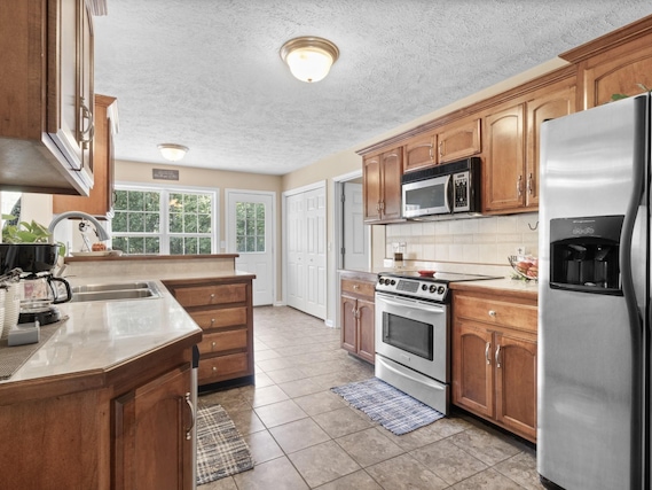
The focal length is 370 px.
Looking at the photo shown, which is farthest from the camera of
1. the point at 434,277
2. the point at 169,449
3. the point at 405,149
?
the point at 405,149

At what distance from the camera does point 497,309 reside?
2183 mm

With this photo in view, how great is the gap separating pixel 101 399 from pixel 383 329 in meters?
2.47

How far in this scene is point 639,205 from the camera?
140 centimetres

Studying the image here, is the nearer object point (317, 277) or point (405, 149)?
point (405, 149)

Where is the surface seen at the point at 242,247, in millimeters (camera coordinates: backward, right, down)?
(-6255, -1452, 39)

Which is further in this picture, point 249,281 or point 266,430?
point 249,281

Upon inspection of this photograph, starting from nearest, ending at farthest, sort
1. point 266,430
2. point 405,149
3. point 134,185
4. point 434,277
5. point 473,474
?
point 473,474 < point 266,430 < point 434,277 < point 405,149 < point 134,185

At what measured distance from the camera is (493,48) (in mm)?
2367

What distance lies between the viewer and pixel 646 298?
1.39 meters

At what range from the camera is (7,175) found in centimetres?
124

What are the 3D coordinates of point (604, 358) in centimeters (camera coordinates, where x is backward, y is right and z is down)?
(-152, 112, 46)

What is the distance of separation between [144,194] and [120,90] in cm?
295

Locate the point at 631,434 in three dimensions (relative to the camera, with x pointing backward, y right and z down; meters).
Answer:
(-1.44, 1.16, 0.72)

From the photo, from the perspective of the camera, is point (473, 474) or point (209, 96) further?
point (209, 96)

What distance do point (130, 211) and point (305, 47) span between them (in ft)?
14.4

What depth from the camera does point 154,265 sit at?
2953mm

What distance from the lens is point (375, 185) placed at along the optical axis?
3.70 meters

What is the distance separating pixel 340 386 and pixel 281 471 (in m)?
1.15

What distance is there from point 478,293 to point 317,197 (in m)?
3.54

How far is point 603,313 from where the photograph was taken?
152cm

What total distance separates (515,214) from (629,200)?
1.29 m

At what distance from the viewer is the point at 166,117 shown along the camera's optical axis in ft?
11.6
